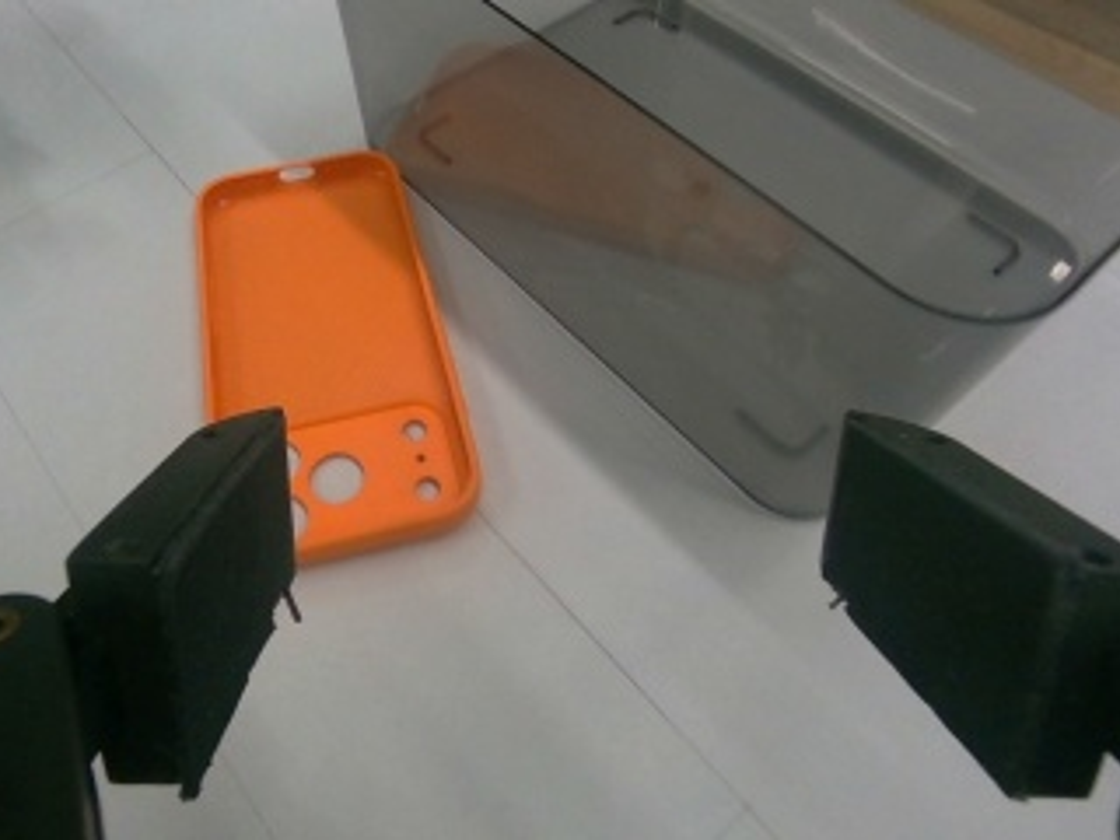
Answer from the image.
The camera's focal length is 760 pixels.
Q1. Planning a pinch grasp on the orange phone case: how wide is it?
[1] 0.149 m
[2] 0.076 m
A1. 2

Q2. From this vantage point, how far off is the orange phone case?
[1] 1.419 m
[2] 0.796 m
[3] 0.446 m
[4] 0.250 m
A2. 4

